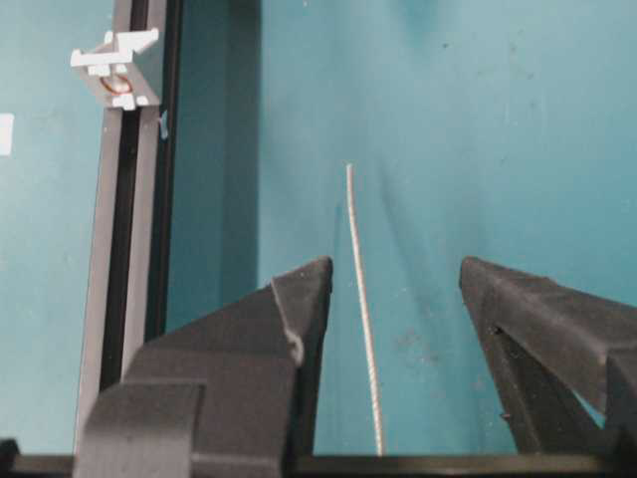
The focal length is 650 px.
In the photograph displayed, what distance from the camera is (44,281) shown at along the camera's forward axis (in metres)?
0.244

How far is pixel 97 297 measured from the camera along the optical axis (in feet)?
0.660

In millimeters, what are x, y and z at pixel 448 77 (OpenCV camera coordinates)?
(53, -68, 257)

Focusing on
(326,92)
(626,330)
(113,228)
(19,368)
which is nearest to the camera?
(626,330)

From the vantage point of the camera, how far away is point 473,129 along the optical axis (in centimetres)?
24.9

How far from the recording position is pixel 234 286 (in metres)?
0.238

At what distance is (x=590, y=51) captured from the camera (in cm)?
25.5

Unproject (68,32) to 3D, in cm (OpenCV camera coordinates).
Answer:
(-10.5, -9.2, 27.6)

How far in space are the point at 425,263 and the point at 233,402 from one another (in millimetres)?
169

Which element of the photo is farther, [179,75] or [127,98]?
[179,75]

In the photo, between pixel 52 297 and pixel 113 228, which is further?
pixel 52 297

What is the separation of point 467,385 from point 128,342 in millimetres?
113

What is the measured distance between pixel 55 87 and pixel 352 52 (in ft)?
0.407

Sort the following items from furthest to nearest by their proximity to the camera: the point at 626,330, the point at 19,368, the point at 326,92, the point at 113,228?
the point at 326,92
the point at 19,368
the point at 113,228
the point at 626,330

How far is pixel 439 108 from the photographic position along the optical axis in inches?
9.98

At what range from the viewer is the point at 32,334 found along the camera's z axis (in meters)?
0.238

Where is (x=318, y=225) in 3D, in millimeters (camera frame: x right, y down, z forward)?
(1, -9, 243)

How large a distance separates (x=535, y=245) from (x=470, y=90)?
0.221 ft

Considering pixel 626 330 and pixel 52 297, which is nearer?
pixel 626 330

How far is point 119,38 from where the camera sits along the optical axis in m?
0.220

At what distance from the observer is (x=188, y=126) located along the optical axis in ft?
0.850

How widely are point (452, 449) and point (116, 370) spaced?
0.368 ft

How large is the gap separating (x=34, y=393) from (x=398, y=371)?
130 mm
